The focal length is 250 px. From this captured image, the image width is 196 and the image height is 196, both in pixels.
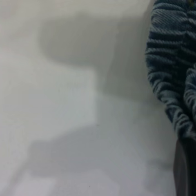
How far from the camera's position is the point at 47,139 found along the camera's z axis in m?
0.171

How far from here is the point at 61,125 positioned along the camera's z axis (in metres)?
0.170

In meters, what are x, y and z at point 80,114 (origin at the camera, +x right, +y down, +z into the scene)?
(-0.012, 0.011, 0.169)

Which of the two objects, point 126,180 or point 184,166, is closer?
point 184,166

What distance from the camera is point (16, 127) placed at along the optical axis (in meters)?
0.169

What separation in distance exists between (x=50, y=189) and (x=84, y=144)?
4.0cm

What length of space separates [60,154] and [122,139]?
0.142ft

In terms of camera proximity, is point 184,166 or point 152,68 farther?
point 152,68

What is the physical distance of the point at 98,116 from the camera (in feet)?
0.556

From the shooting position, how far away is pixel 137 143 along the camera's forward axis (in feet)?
0.564

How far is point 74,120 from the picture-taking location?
0.556ft

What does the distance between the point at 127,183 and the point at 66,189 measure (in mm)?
43

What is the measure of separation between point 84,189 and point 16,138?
5.8 centimetres

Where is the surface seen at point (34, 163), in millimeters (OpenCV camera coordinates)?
(-43, 45, 173)

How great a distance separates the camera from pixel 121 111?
169 mm

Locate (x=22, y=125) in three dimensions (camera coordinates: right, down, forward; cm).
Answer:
(-5.0, 1.8, 16.9)

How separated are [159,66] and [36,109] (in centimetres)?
8.5

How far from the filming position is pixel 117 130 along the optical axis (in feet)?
0.560

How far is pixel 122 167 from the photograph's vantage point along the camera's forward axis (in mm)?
174

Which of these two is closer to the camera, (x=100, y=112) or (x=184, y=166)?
(x=184, y=166)

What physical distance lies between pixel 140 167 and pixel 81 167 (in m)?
0.042
